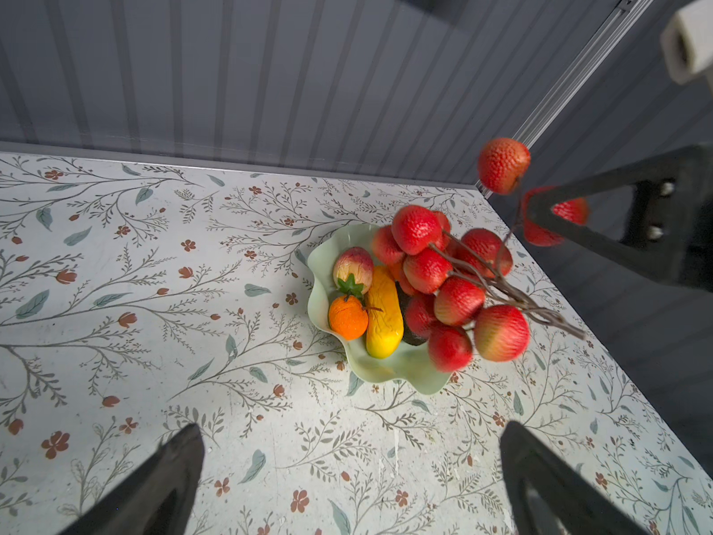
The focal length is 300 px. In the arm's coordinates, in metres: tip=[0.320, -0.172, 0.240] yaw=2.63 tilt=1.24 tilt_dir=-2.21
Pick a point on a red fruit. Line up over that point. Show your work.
Red fruit: pixel (503, 158)
Going straight down, the gripper lands at: (252, 521)
Offset right in the picture ≈ 0.106 m
Offset up in the picture ≈ 0.172 m
Picture right, in the arm's axes = (cos(yaw), sin(yaw)) = (cos(2.63), sin(2.63)) = (-0.872, 0.490)
Picture up, in the arm's axes = (-sin(yaw), cos(yaw)) = (-0.490, -0.872)
Move = offset right × picture right + offset up × picture up = 0.106 × (-0.872, 0.490) + 0.172 × (-0.490, -0.872) = (-0.177, -0.098) m
Target = tip + move = (0.320, -0.172) + (-0.177, -0.098) = (0.143, -0.270) m
Length of the move = √((-0.177)² + (-0.098)²) = 0.202 m
Lined up already (within 0.02 m)? 0.202 ≥ 0.02, so no
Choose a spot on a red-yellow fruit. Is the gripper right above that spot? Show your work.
Red-yellow fruit: pixel (459, 302)
Going straight down, the gripper lands at: (252, 521)
Offset right in the picture ≈ 0.118 m
Offset up in the picture ≈ 0.121 m
Picture right, in the arm's axes = (cos(yaw), sin(yaw)) = (cos(2.63), sin(2.63)) = (-0.872, 0.490)
Picture up, in the arm's axes = (-sin(yaw), cos(yaw)) = (-0.490, -0.872)
Move = offset right × picture right + offset up × picture up = 0.118 × (-0.872, 0.490) + 0.121 × (-0.490, -0.872) = (-0.162, -0.048) m
Target = tip + move = (0.320, -0.172) + (-0.162, -0.048) = (0.158, -0.220) m
Length of the move = √((-0.162)² + (-0.048)²) = 0.169 m
Lined up (within 0.02 m)? 0.169 ≥ 0.02, so no
